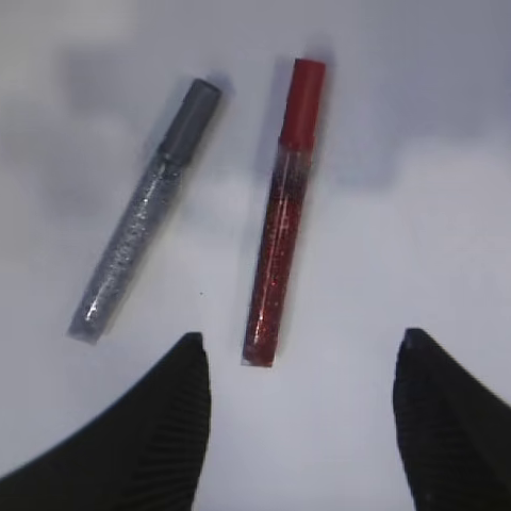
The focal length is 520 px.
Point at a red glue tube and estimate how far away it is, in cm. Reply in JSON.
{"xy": [282, 213], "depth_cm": 20.7}
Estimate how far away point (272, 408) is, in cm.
24.5
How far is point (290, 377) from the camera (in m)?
0.239
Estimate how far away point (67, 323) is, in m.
0.253
